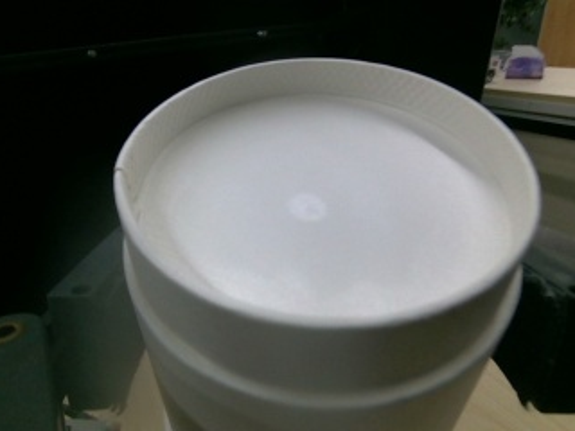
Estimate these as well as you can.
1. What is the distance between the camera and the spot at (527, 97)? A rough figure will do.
~144 cm
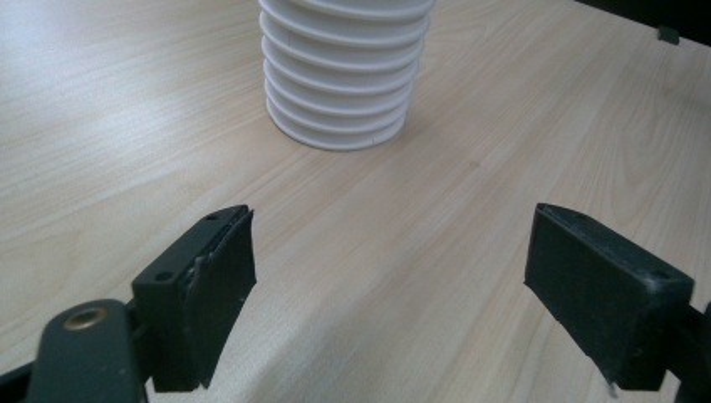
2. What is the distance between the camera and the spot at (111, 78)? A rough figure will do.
~22 cm
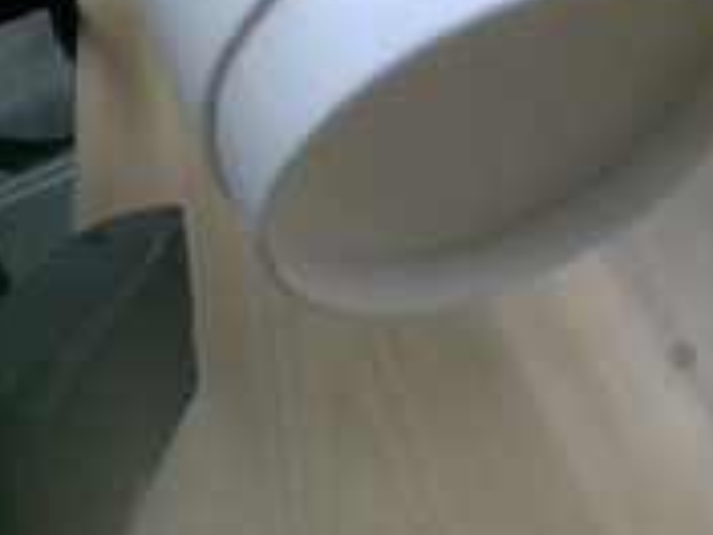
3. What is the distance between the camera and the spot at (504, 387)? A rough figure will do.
~21 cm
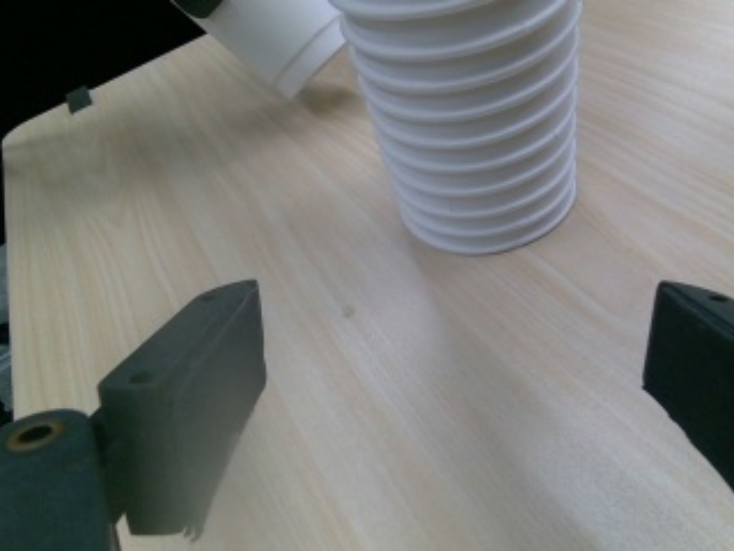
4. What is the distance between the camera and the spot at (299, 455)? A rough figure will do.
~19 cm
